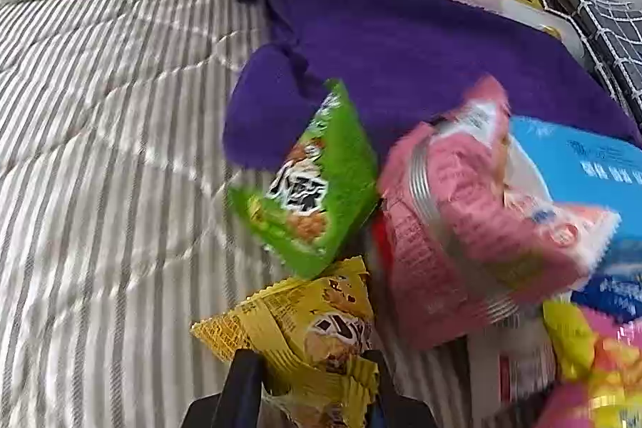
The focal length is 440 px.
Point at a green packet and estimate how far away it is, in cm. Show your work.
Pixel: (320, 195)
Edges: (265, 242), (364, 133)
Apparent span = √((364 − 265)² + (242 − 133)²) = 147 px
Real span ≈ 5.9 cm
Distance = focal length × real span / apparent span = 440 × 5.9 / 147 = 17.7 cm
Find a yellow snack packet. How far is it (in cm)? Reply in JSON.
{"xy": [312, 330], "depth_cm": 11.8}
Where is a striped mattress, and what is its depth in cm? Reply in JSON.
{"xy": [27, 253], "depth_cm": 17.4}
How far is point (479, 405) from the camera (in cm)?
17.6
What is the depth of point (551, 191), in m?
0.184
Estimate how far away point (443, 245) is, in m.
0.141
